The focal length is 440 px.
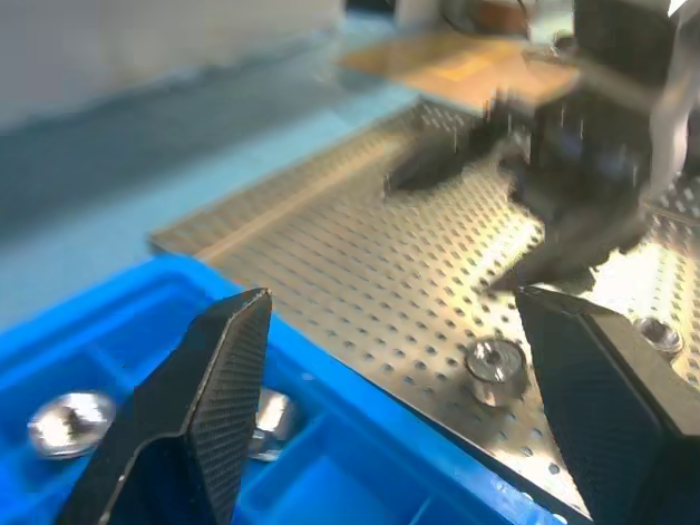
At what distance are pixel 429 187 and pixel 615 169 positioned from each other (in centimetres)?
8.4

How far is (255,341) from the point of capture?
93 millimetres

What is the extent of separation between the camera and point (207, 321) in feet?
0.270

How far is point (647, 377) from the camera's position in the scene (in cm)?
6.5

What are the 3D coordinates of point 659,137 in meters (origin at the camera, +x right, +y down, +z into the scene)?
(0.128, -0.052, 0.180)

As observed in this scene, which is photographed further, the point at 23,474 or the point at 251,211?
the point at 251,211

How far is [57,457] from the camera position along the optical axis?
0.188 meters

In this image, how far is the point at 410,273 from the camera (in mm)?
345

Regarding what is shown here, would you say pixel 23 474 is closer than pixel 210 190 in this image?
Yes

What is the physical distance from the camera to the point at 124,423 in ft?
0.205

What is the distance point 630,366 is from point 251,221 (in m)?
0.335

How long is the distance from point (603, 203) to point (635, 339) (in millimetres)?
146

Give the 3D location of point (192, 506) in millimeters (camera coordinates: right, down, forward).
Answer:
(-23, 36, 64)

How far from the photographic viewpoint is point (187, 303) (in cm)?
24.6

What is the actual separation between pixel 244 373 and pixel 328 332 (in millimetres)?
208

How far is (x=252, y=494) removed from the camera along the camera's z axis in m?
0.175

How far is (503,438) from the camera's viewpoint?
239 millimetres

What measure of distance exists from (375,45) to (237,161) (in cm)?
53.4

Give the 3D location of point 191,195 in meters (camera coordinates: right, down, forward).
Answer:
(-0.147, -0.062, 0.406)

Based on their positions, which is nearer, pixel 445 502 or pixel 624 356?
pixel 624 356

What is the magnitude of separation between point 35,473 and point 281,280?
0.595 feet

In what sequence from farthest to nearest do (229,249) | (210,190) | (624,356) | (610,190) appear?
(210,190)
(229,249)
(610,190)
(624,356)

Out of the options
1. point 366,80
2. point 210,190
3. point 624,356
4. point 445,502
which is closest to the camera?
point 624,356
